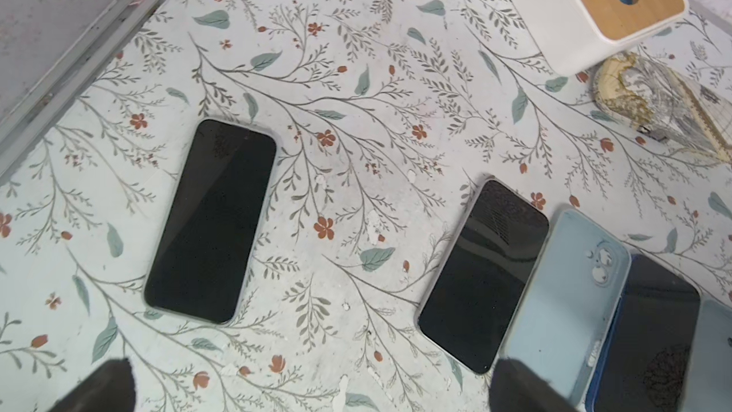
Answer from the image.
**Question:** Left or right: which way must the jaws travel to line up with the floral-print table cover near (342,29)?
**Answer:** The floral-print table cover near (342,29)? right.

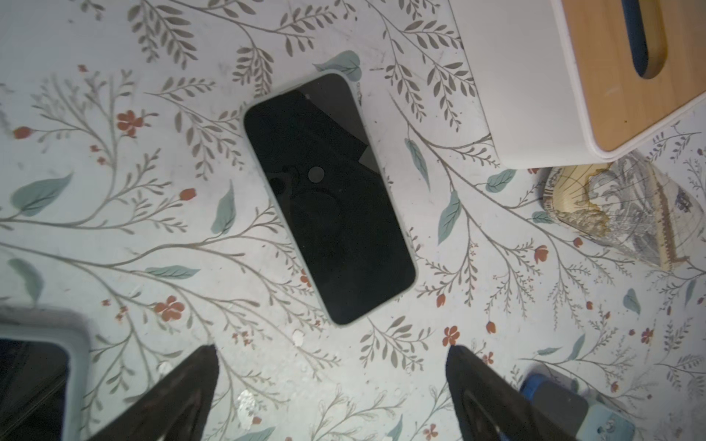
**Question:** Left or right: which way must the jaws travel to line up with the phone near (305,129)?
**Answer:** The phone near (305,129)? left.

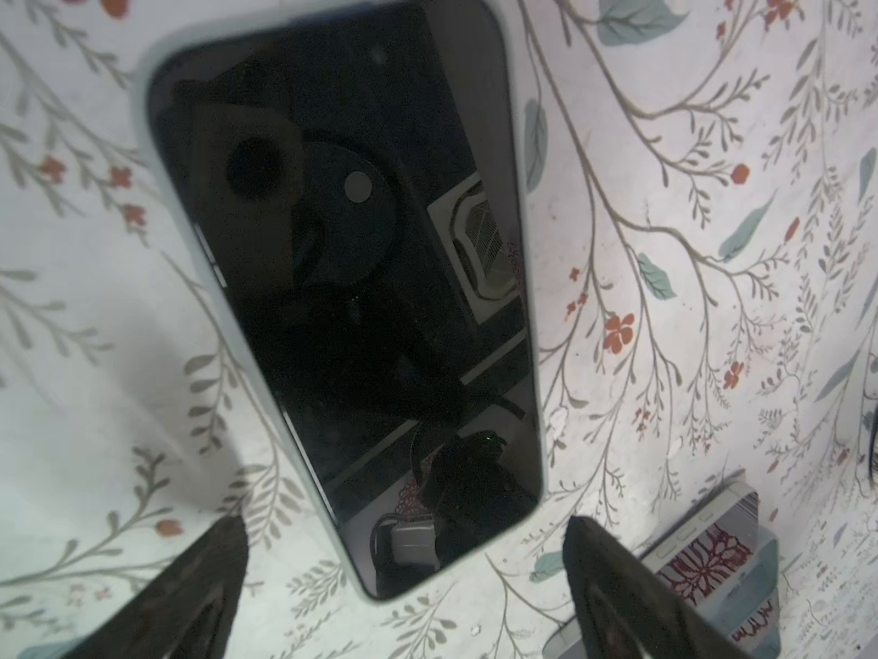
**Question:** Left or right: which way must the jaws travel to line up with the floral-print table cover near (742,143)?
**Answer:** The floral-print table cover near (742,143)? right.

